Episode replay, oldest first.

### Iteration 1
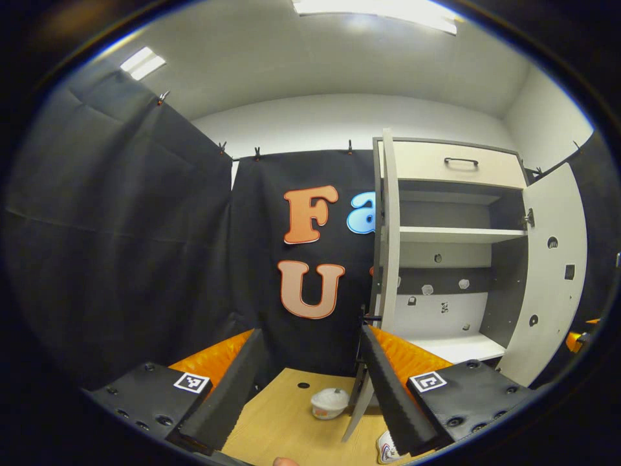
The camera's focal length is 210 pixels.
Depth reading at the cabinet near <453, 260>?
67.4 centimeters

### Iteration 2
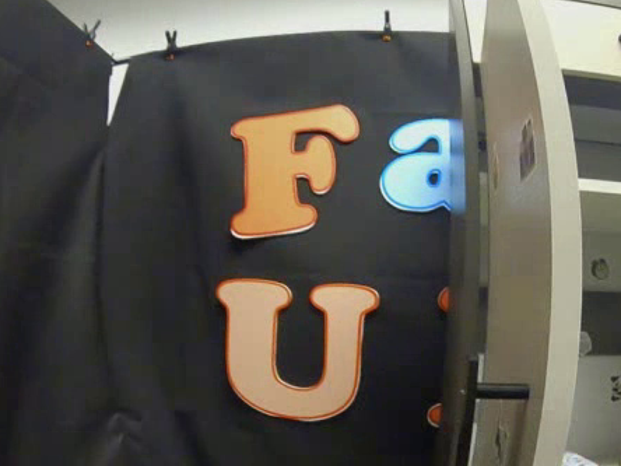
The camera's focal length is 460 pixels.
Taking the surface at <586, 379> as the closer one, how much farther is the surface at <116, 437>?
11.3 centimeters
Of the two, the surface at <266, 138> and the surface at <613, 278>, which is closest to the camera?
the surface at <613, 278>
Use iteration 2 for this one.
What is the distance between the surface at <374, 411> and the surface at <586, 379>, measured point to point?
42.3 centimeters
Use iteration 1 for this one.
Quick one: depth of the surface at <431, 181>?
51.4 centimeters
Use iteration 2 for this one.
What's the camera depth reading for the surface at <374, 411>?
81.9 centimeters
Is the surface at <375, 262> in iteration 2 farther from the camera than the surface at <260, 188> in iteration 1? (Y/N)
N
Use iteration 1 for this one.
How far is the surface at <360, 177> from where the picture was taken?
96.3 centimeters
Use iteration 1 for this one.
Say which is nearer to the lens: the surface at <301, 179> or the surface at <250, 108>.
the surface at <301, 179>
